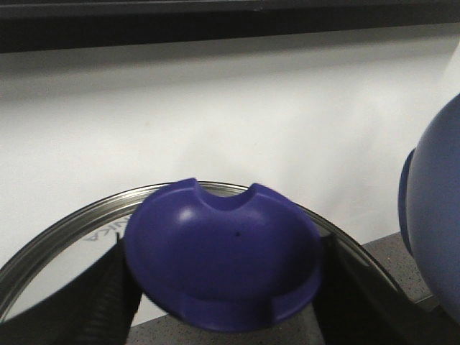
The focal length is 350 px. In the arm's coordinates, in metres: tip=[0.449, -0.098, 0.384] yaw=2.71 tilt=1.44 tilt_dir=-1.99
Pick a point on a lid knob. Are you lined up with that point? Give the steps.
Lid knob: at (223, 262)
Going straight down, the gripper lands at: (229, 258)
Error right in the picture ≈ -0.002 m
Error up in the picture ≈ -0.003 m
Picture right, in the arm's axes = (cos(yaw), sin(yaw)) = (cos(2.71), sin(2.71)) = (-0.908, 0.418)
Picture up, in the arm's axes = (-sin(yaw), cos(yaw)) = (-0.418, -0.908)
Move = error right × picture right + error up × picture up = -0.002 × (-0.908, 0.418) + (-0.003) × (-0.418, -0.908) = (0.003, 0.002) m
Goal = tip + move = (0.449, -0.098) + (0.003, 0.002) = (0.452, -0.096) m
Distance to move = √(0.003² + 0.002²) = 0.004 m
Lined up (within 0.02 m)? 0.004 < 0.02, so yes
